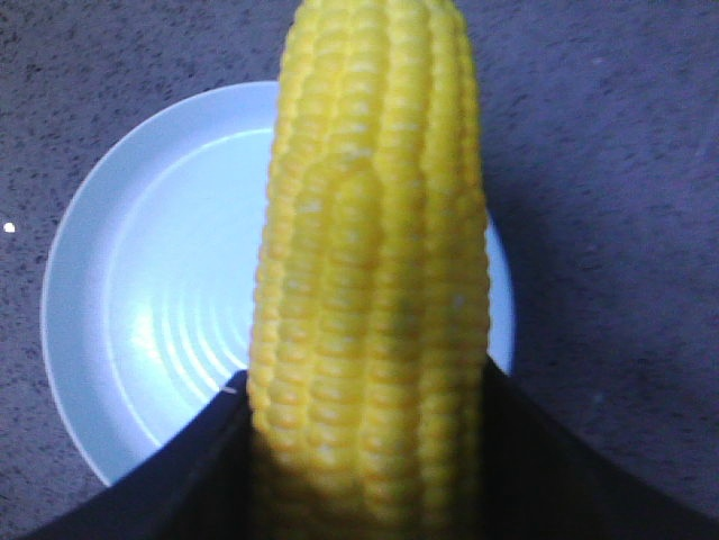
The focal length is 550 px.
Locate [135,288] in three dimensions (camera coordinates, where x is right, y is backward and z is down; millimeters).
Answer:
(-94, -238, 13)

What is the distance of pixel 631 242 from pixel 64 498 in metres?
0.255

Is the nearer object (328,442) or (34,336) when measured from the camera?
(328,442)

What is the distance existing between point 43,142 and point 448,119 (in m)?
0.226

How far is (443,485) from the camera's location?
88 millimetres

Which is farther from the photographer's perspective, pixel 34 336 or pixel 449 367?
pixel 34 336

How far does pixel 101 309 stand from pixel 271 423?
0.173 metres

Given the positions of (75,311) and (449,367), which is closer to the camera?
(449,367)

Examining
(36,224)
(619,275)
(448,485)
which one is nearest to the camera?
(448,485)

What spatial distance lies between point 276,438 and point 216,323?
6.00 inches

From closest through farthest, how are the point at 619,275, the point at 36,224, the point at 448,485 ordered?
1. the point at 448,485
2. the point at 619,275
3. the point at 36,224

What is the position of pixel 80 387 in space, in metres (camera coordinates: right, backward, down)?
(-0.110, -0.222, 0.052)

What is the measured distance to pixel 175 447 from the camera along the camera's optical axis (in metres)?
0.079

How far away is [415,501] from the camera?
83mm

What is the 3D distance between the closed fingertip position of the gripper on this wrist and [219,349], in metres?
0.130

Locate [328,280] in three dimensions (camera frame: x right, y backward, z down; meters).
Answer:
(-0.004, -0.089, 0.004)

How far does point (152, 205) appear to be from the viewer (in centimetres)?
24.0

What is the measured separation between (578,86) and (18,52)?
0.257 metres

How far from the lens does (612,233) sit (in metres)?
0.229

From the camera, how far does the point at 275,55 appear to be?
0.253 m

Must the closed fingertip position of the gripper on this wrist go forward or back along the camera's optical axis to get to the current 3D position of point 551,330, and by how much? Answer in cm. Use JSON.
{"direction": "forward", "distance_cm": 10.8}

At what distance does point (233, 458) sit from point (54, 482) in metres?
0.192

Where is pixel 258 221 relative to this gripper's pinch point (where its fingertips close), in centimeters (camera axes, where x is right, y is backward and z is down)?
(-4.5, -12.2, -4.7)

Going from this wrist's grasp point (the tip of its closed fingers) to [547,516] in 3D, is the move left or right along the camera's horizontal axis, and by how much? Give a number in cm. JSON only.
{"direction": "right", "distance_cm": 1.9}

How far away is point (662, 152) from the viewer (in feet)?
0.766

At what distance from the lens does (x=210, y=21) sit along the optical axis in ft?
0.848

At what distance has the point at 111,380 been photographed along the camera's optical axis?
0.758ft
